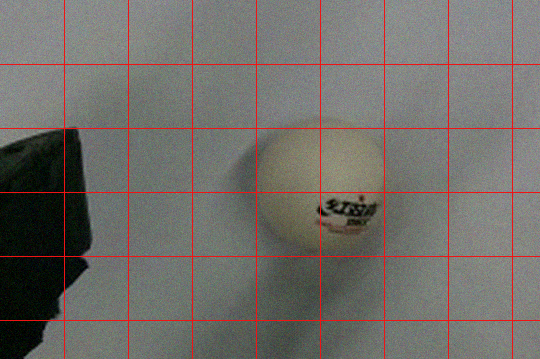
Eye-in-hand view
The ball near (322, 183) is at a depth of 14.1 cm.
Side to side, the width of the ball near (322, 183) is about 3.8 cm.
